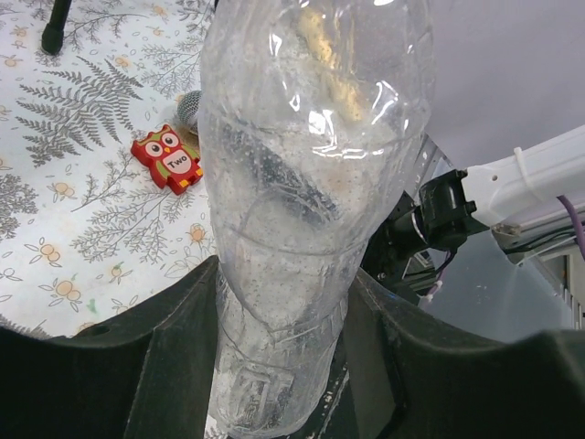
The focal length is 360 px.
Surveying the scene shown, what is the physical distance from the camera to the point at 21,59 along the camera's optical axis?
13.95 inches

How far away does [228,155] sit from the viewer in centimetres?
7.5

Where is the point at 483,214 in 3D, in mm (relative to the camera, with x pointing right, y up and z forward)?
(232, 10, 417)

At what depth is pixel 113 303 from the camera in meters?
0.318

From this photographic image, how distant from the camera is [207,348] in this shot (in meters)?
0.120

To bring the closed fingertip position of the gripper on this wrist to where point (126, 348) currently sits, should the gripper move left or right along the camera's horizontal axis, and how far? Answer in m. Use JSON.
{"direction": "left", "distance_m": 0.025}

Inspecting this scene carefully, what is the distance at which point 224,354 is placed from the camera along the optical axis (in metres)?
0.109

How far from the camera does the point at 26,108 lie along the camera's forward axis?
34.0 centimetres

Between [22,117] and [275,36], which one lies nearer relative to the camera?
[275,36]

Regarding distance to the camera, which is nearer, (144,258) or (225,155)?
(225,155)

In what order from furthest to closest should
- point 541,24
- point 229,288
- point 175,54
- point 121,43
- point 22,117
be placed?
point 541,24, point 175,54, point 121,43, point 22,117, point 229,288

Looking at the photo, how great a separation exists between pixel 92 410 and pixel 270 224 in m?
0.046

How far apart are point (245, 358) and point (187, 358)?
1.7 centimetres

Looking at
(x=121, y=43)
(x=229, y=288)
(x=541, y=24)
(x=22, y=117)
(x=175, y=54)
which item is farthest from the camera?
(x=541, y=24)

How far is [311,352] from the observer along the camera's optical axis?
10.5 cm

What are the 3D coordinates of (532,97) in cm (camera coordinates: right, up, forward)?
(42.3, 21.5, 60.6)

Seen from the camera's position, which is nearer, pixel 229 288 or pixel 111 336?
pixel 111 336

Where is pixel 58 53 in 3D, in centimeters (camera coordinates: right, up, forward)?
(-24.2, 18.0, 37.7)

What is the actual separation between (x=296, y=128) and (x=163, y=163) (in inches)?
13.23

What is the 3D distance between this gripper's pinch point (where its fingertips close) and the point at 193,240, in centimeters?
25.2

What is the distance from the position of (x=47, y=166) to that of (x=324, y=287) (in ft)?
1.114

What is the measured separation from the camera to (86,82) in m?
0.382

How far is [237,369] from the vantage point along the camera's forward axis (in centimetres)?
10.8

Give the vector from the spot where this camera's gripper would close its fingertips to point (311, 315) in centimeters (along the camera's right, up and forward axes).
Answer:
(0.8, -0.7, -5.3)

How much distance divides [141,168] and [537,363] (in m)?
0.393

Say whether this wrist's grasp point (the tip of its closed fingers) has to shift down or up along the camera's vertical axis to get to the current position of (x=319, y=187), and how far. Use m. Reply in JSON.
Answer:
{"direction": "up", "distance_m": 0.025}
